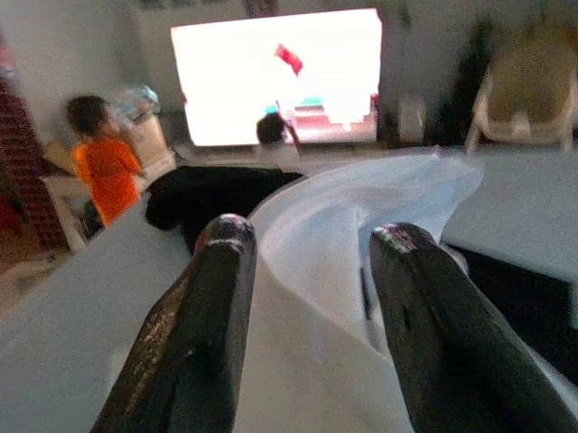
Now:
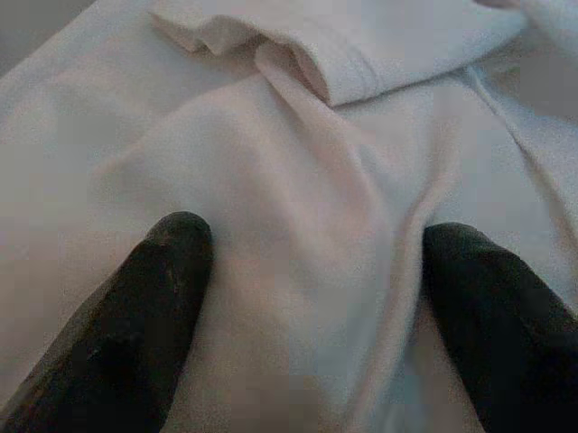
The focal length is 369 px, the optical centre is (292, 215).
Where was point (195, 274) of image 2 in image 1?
on the gripper
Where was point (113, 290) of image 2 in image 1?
on the gripper
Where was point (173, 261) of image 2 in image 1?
on the gripper
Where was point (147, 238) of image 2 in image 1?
on the gripper
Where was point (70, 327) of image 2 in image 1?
on the gripper
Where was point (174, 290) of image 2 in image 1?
on the gripper
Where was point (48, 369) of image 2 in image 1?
on the gripper
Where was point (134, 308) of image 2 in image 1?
on the gripper
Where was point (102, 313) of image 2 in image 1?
on the gripper
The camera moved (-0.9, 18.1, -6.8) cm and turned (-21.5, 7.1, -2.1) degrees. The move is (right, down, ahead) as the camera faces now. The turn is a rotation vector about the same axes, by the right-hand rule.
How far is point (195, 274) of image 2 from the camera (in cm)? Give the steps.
In image 1: it moves with the camera, so can't triangulate
Estimated depth ≈ 8.2 cm
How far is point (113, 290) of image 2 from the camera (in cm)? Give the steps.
In image 1: it moves with the camera, so can't triangulate
Estimated depth ≈ 6.4 cm
